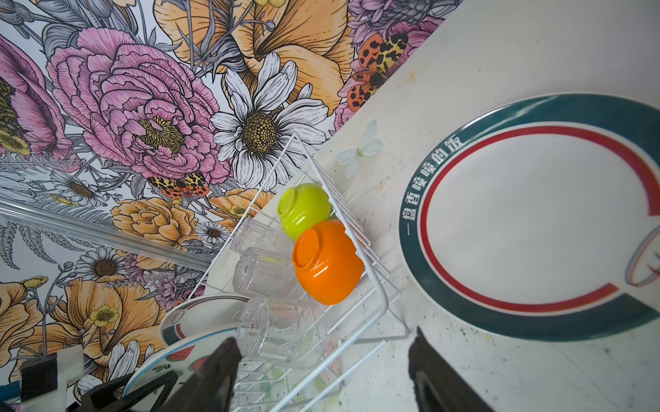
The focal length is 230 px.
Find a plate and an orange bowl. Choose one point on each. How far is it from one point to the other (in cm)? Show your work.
Plate: at (530, 215), depth: about 19.9 cm
Orange bowl: at (328, 265), depth: about 28.0 cm
Gap in the image plane: about 18.1 cm
Depth gap = 28.0 - 19.9 = 8.1 cm
Distance = sqrt(gap in the image plane^2 + depth gap^2) = sqrt(18.1^2 + 8.1^2) = 19.8 cm
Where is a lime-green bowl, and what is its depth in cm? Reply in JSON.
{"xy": [303, 206], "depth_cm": 37.1}
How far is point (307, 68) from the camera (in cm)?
44.7
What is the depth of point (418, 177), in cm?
27.4
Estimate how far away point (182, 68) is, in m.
0.437
